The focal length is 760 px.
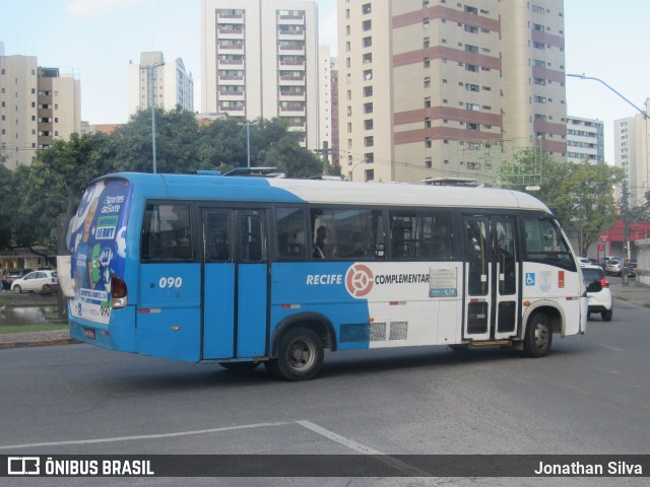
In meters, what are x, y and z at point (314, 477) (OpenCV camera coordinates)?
(-0.09, 1.96, 6.34)

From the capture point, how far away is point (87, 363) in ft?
44.3

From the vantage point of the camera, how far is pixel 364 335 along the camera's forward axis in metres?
11.8

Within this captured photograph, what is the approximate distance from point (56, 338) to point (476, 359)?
32.7ft

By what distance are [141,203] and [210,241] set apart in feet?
3.68

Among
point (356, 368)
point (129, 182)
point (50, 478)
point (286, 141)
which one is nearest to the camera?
point (50, 478)

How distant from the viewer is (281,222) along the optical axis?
444 inches

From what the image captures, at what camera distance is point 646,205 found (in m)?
74.9

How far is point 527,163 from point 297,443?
2351 inches

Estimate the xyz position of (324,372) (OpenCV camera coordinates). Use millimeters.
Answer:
(-8, 2107, 12328)

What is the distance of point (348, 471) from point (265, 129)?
5041 centimetres

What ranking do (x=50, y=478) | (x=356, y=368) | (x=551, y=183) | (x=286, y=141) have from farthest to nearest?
(x=551, y=183) > (x=286, y=141) > (x=356, y=368) > (x=50, y=478)

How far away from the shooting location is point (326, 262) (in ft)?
37.9

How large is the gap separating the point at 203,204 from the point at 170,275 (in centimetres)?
113

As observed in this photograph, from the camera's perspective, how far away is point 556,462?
22.6 ft

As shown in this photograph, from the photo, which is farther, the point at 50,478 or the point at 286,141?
the point at 286,141

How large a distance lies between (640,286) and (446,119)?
109 ft

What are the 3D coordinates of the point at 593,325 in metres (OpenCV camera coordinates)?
(7.87, 2.39, 22.19)

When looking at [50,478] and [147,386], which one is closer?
[50,478]

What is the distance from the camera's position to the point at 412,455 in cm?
707

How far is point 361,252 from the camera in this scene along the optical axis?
11.9m

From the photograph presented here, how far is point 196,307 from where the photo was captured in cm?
1043

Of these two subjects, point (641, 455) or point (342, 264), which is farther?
point (342, 264)
